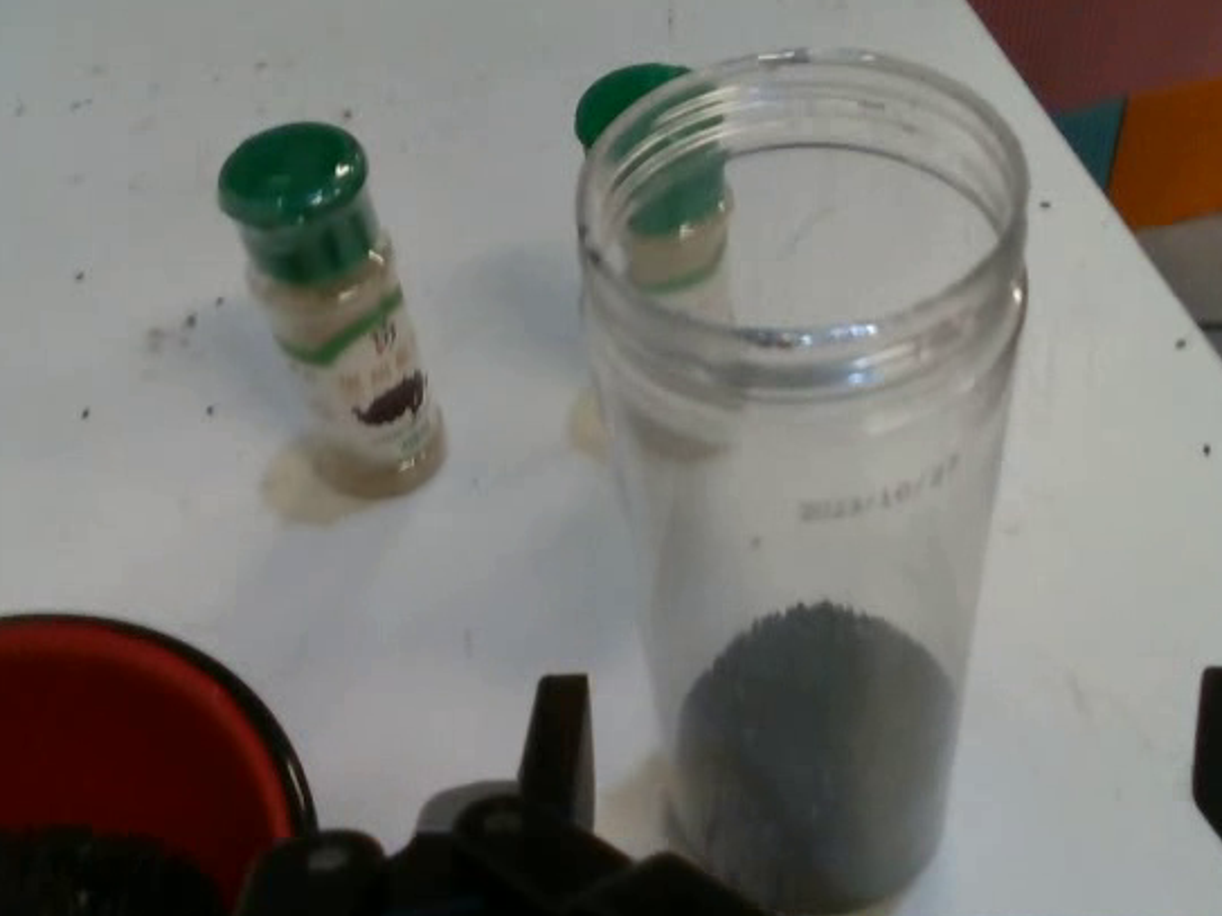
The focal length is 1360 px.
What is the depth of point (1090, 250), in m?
0.424
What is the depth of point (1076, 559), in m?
0.352
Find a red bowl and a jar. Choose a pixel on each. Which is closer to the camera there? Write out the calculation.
Red bowl: at (104, 725), depth ≈ 30.7 cm
Jar: at (809, 430), depth ≈ 17.7 cm
Comparison: 17.7 < 30.7
Answer: jar
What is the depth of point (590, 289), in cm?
18.5
